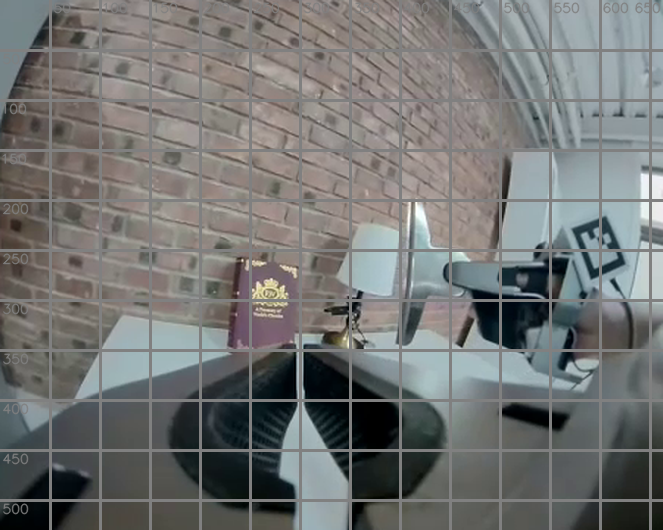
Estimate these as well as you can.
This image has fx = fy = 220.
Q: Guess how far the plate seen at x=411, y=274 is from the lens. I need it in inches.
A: 10.5 inches
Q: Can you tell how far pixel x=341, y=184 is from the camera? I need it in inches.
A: 24.7 inches
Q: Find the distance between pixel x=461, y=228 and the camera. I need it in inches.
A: 42.1 inches
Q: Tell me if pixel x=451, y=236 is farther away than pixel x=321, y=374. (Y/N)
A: Y
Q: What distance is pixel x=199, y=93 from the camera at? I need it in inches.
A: 14.0 inches
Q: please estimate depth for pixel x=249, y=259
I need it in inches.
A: 19.9 inches
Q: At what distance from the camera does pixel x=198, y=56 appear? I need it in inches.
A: 12.5 inches
